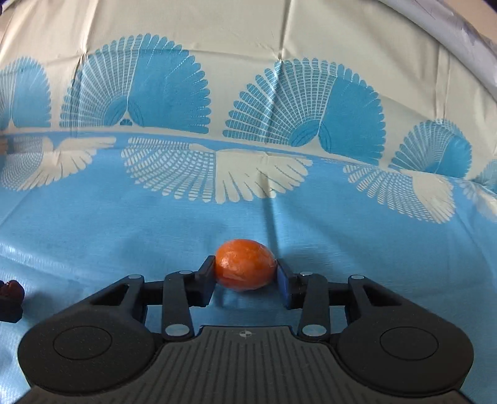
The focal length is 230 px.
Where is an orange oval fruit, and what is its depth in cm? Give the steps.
Pixel: (245, 261)
Edges: (245, 239), (245, 290)
Span in the image = 290 - 239 = 51 px
Actual span: about 2.9 cm
Depth = focal length * actual span / span in the image = 230 * 2.9 / 51 = 13.1 cm
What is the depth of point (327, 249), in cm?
18.3
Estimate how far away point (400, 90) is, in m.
0.286
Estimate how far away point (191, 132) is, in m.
0.317
